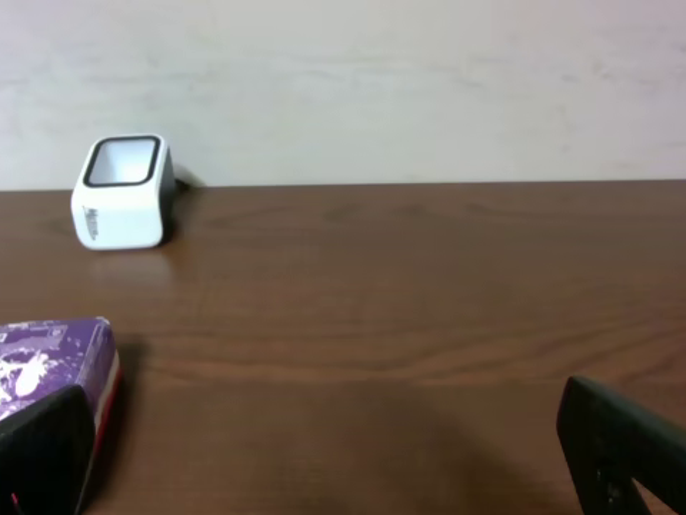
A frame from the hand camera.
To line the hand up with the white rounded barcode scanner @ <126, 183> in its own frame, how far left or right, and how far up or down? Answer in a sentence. To line the gripper up with the white rounded barcode scanner @ <126, 183> in its own frame, it should move 192 mm to the left and 54 mm down.
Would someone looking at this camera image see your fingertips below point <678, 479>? No.
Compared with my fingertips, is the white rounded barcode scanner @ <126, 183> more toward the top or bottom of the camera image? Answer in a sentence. The white rounded barcode scanner @ <126, 183> is closer to the top edge than the fingertips.
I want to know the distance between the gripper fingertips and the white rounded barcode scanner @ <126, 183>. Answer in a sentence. Measured from the fingertips, the white rounded barcode scanner @ <126, 183> is 423 mm away.
